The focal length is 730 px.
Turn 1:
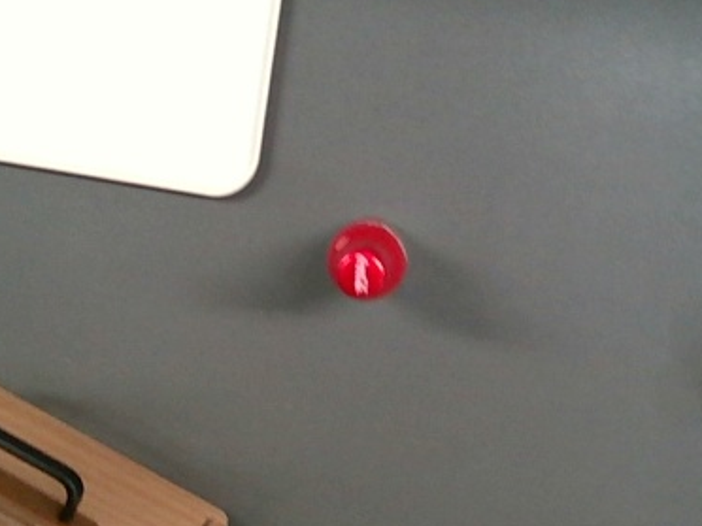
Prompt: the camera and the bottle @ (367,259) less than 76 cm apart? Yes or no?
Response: Yes

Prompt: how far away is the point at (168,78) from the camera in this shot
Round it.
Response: 58 cm

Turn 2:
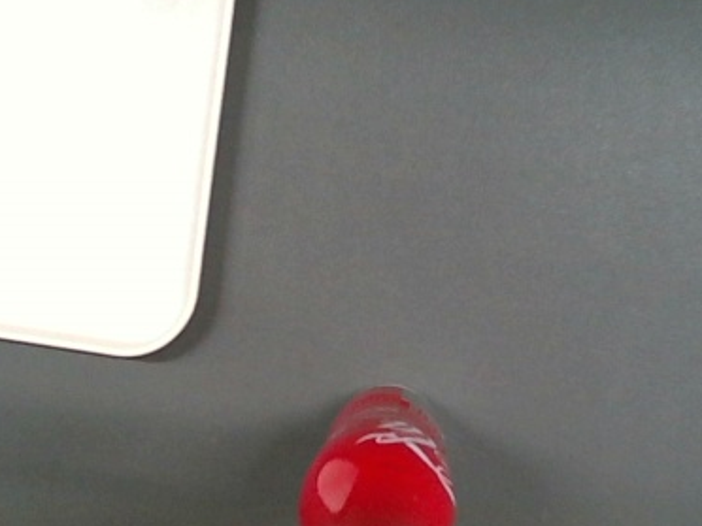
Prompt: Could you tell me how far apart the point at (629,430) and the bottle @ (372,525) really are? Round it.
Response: 19 cm

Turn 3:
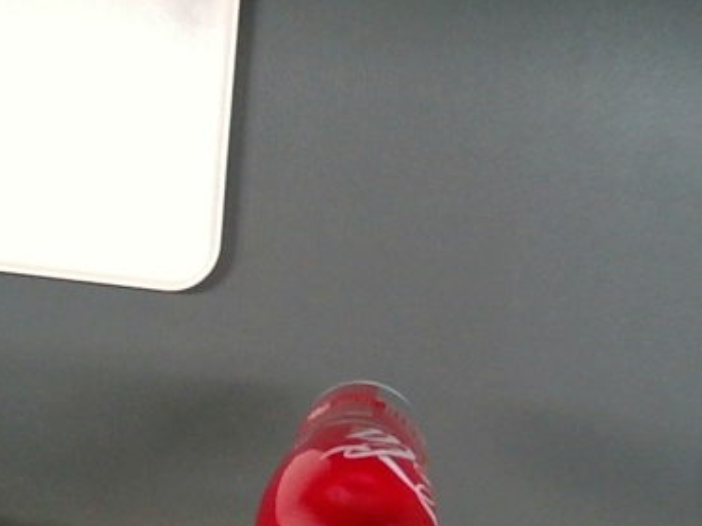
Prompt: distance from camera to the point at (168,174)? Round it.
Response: 49 cm

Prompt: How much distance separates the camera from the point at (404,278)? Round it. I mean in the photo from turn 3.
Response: 49 cm

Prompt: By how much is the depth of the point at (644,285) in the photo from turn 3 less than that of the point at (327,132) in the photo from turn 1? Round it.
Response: 9 cm

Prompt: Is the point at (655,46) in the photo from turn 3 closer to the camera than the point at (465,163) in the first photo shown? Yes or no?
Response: Yes

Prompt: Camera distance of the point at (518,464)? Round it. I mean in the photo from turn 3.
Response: 50 cm

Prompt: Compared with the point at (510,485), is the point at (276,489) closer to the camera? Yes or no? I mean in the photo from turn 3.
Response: Yes

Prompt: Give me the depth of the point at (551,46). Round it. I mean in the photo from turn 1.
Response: 56 cm

